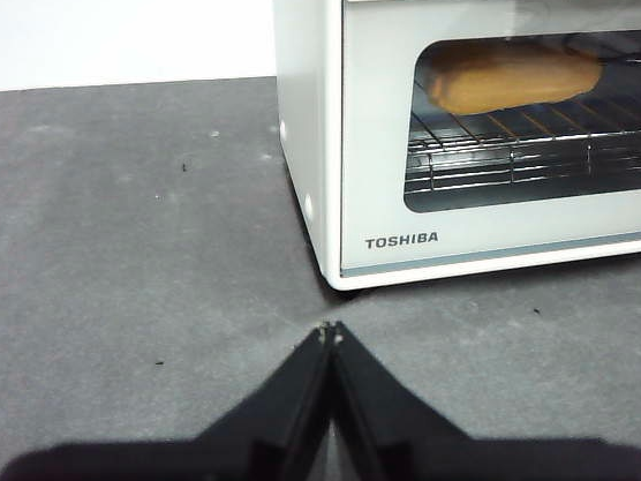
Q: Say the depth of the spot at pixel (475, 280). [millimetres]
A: roughly 331 mm
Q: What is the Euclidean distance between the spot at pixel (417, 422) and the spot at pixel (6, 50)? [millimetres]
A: roughly 745 mm
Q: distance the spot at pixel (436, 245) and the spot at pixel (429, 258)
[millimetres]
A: roughly 10 mm
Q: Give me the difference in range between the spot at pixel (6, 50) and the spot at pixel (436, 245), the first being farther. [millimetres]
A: roughly 367 mm
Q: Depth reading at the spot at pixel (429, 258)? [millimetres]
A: roughly 289 mm
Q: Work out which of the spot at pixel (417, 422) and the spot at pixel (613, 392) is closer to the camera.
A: the spot at pixel (417, 422)
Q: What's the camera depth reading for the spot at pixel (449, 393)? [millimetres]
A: roughly 258 mm
